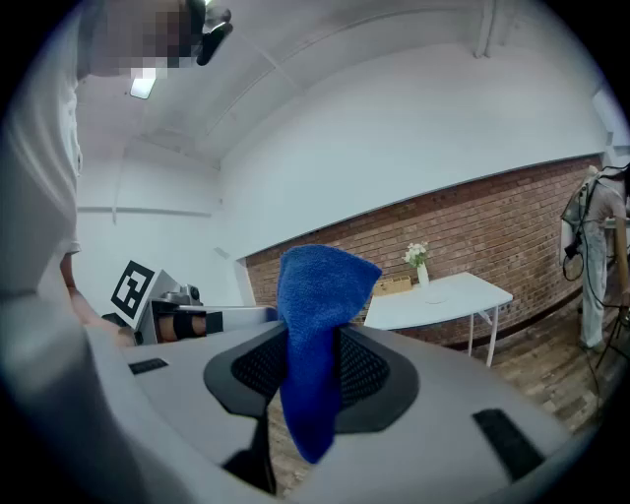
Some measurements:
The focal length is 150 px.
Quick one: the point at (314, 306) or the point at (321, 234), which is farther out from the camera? point at (321, 234)
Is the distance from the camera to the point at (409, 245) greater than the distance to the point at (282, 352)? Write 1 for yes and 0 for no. 1
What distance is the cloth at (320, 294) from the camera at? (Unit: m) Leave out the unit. 0.10
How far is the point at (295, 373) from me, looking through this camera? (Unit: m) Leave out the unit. 0.09
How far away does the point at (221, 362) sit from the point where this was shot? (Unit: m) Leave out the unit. 0.05
